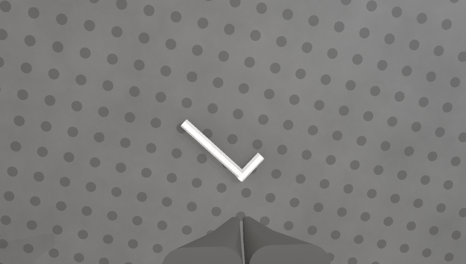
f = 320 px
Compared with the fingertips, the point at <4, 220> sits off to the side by 23.7 cm left.
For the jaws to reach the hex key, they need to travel 1.5 cm left, 0.6 cm up and 17.2 cm forward.
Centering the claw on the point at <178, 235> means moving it 6.1 cm left and 8.1 cm down.
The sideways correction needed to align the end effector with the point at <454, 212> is 23.4 cm right.
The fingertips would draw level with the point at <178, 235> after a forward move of 18.3 cm.
